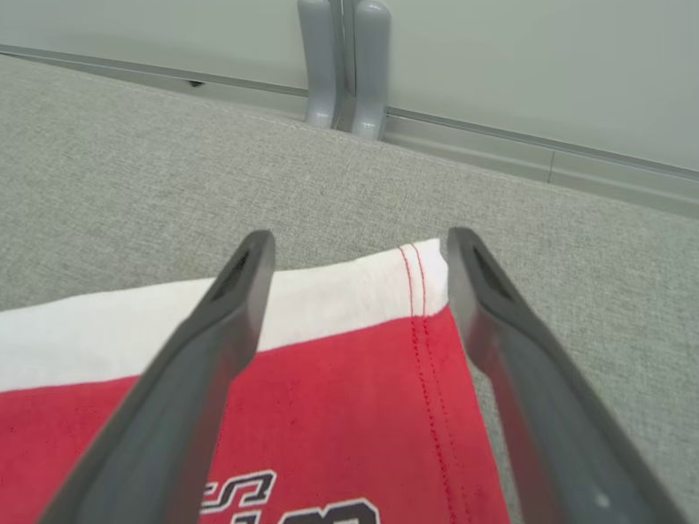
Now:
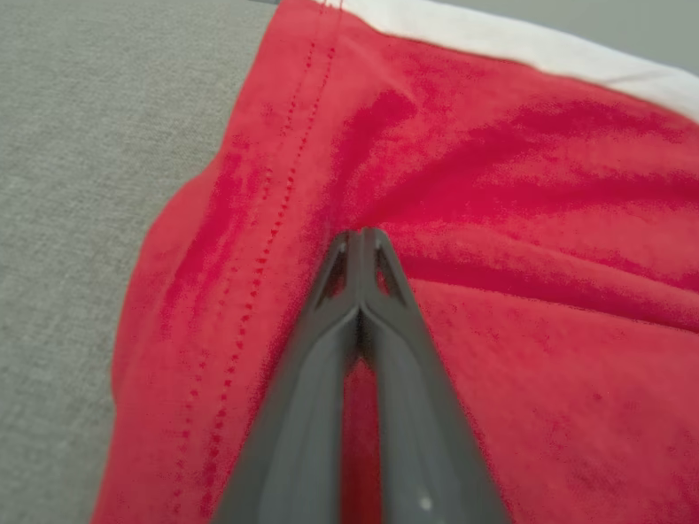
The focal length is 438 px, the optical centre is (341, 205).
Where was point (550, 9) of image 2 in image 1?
[647, 54]
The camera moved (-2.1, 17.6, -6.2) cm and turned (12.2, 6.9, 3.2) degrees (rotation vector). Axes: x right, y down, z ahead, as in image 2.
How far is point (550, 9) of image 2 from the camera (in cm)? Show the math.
In image 1: (647, 54)
Lens distortion: small
Corrected for the turn = (647, 54) rotated by (-12.2, -6.9, -3.2) degrees = (557, 146)
Disparity in y = 146 - 9 = 137 px
Pixels from centre = 146 - 205 = -59 px
Depth = (focal length * move down - pixels from centre * move ahead) / disparity = (438 * 17.6 - (-59) * (-6.2)) / 137 = (7708.8 - 365.8) / 137 = 7343 / 137 = 53.6 cm
